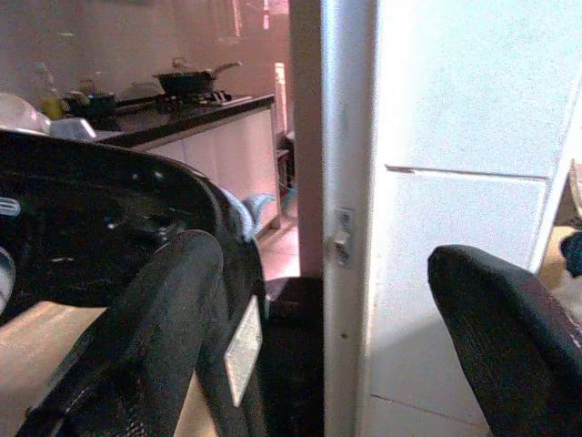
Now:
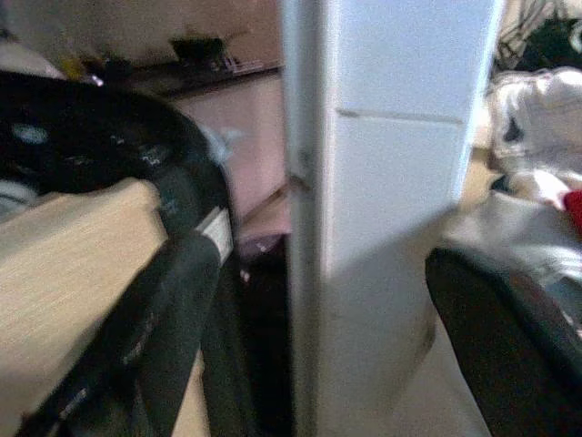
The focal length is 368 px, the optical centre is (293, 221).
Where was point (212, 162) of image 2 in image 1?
[242, 238]
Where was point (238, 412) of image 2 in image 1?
out of view
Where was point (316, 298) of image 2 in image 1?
[354, 374]
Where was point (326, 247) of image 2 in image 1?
[368, 319]
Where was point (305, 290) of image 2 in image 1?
[339, 367]
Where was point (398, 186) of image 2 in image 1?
hidden
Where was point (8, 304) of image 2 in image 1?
out of view
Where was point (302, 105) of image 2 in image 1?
[345, 160]
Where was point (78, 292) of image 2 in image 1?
out of view
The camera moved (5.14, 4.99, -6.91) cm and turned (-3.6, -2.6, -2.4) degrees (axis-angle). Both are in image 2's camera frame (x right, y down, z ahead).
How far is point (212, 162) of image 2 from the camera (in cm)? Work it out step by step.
Same point in image 1: (242, 238)
Lens distortion: small
Without the rotation = (242, 238) rotated by (3.6, 2.6, 2.4) degrees = (259, 213)
Parallax in y = 213 − 162 = 51 px
Pixels from centre = 213 − 221 = -8 px
Depth = (focal length × move down − pixels from centre × move ahead) / parallax = (368 × 4.99 − (-8) × (-6.91)) / 51 = (1836.32 − 55.28) / 51 = 1781.04 / 51 = 34.9 cm
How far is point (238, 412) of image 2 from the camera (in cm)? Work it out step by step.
Same point in image 1: out of view, so can't triangulate
Depth by eye ≈ 42.8 cm
